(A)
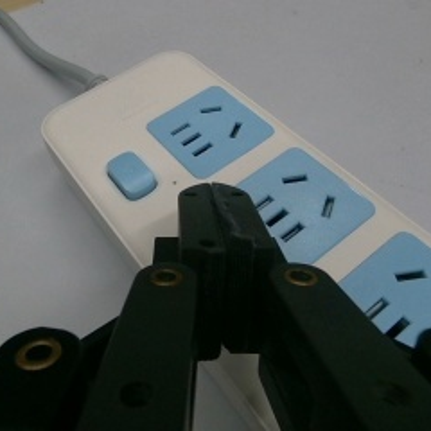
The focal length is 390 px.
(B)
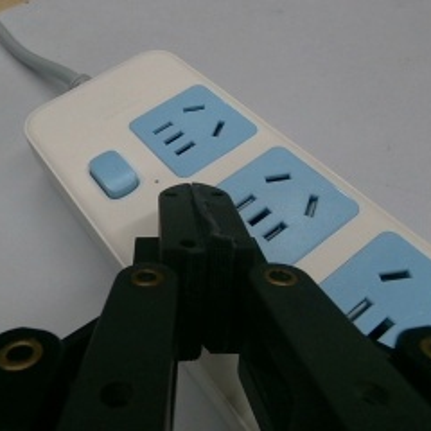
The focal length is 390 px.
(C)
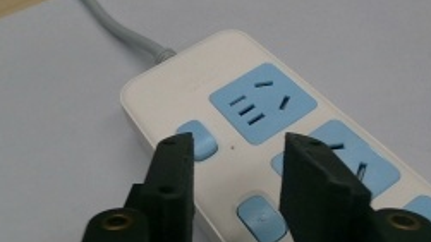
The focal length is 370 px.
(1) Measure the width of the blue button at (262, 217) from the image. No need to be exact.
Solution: 1cm
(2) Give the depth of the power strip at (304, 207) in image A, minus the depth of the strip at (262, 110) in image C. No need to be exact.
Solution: -4cm
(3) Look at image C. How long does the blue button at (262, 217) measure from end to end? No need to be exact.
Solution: 2cm
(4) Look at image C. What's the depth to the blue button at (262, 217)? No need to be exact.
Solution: 13cm
